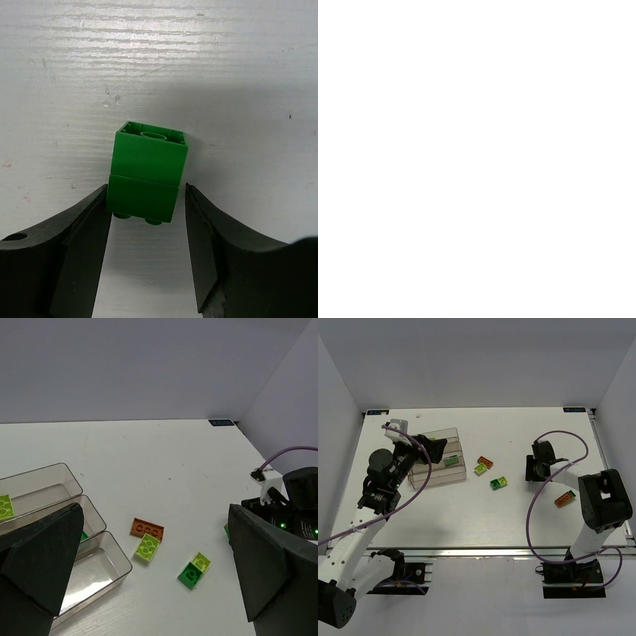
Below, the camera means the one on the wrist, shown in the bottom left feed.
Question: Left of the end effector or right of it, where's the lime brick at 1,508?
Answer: left

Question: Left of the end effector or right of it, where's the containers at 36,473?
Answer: left

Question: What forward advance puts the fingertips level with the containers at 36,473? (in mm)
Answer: 216

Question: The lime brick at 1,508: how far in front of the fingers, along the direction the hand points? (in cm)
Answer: 15.2

